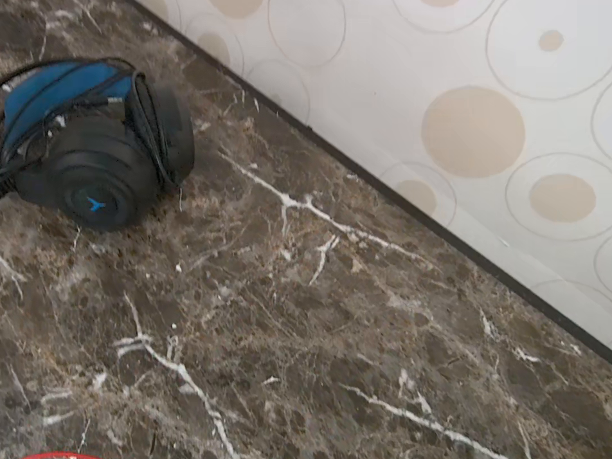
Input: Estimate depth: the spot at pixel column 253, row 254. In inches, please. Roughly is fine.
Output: The camera is 18 inches from the spot at pixel column 253, row 254.
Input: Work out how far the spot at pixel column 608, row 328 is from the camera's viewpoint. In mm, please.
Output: It's roughly 555 millimetres from the lens.
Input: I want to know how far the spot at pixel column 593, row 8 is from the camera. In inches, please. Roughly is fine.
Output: The spot at pixel column 593, row 8 sits about 15 inches away.
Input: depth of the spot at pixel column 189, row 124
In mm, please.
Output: Around 402 millimetres.
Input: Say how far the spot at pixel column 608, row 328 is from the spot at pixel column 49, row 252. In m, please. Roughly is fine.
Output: The distance is about 0.62 metres.
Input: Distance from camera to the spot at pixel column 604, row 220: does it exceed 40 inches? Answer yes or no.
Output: no
